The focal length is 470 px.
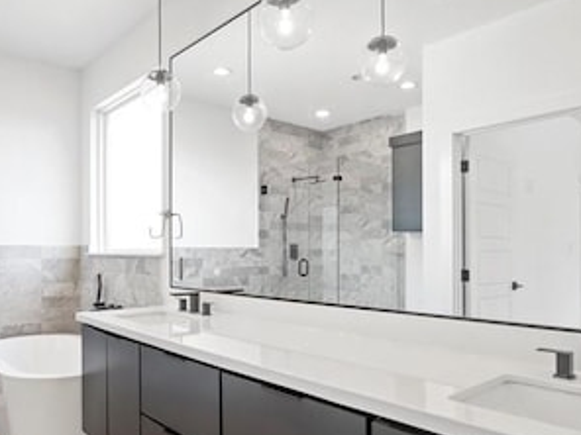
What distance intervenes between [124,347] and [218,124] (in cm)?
128

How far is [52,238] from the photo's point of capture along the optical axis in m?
3.90

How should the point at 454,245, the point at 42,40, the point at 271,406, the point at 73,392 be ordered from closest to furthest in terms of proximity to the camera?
the point at 271,406 → the point at 454,245 → the point at 73,392 → the point at 42,40

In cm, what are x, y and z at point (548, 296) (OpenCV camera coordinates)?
(72, 23, 138)

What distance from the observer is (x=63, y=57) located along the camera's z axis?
12.6ft

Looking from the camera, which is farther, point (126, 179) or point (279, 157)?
point (126, 179)

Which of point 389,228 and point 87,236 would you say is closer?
point 389,228

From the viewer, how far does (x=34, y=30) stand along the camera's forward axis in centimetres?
337

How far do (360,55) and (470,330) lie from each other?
3.53 feet

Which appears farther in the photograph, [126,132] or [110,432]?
[126,132]

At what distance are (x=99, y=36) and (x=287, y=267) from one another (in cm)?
244

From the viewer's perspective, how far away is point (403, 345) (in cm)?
164

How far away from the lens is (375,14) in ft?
6.06

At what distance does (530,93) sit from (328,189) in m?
0.84

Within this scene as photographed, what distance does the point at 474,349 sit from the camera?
1489mm

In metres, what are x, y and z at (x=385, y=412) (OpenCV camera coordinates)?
(0.21, 0.45, 1.05)

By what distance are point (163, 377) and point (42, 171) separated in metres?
2.81

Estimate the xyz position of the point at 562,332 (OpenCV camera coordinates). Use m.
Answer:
(0.74, 0.32, 1.33)

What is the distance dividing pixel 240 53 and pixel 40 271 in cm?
261

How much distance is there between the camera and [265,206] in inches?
92.0

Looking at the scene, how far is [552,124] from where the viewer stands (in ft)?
4.56

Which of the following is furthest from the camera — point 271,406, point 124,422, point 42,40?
point 42,40

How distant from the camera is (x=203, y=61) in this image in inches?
105
